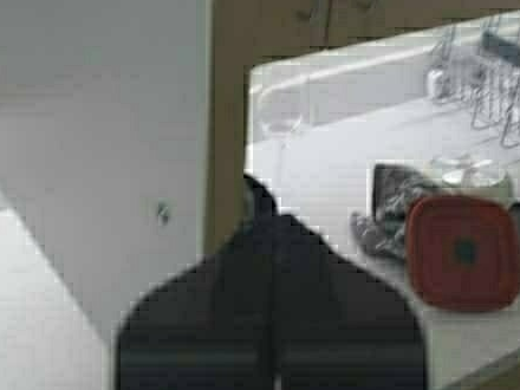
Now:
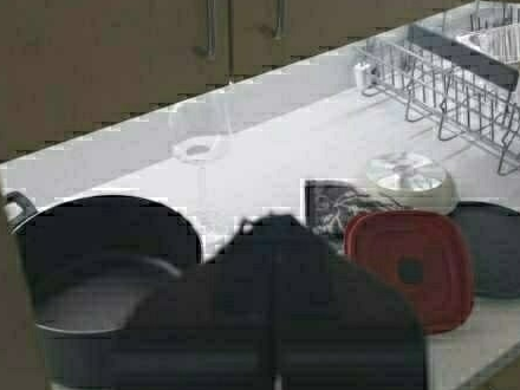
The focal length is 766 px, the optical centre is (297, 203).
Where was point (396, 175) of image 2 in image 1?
[459, 171]
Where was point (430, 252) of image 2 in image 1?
[486, 235]
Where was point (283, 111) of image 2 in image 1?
[357, 108]
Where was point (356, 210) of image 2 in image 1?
[419, 193]
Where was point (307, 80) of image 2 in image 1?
[383, 82]
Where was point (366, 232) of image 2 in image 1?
[426, 214]
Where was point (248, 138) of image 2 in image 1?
[323, 128]
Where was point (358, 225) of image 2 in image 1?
[419, 207]
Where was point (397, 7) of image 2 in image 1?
[477, 3]
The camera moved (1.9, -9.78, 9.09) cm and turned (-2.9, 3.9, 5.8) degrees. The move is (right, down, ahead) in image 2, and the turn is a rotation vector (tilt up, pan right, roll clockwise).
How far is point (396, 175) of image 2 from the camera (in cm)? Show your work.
Same point in image 1: (459, 171)
Lens distortion: small
Corrected for the turn = (459, 171) rotated by (2.9, -3.9, -5.8) degrees = (400, 119)
Parallax in y = 119 - 175 = -56 px
Pixels from centre = 119 - 203 = -84 px
Depth = (focal length * move down - pixels from centre * move ahead) / parallax = (766 * (-9.78) - (-84) * 9.09) / (-56) = (-7491.48 - (-763.56)) / (-56) = -6727.92 / (-56) = 120.1 cm
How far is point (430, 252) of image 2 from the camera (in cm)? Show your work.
Same point in image 1: (486, 235)
Lens distortion: small
Corrected for the turn = (486, 235) rotated by (2.9, -3.9, -5.8) degrees = (432, 180)
Parallax in y = 180 - 252 = -72 px
Pixels from centre = 180 - 203 = -23 px
Depth = (focal length * move down - pixels from centre * move ahead) / parallax = (766 * (-9.78) - (-23) * 9.09) / (-72) = (-7491.48 - (-209.07)) / (-72) = -7282.41 / (-72) = 101.1 cm
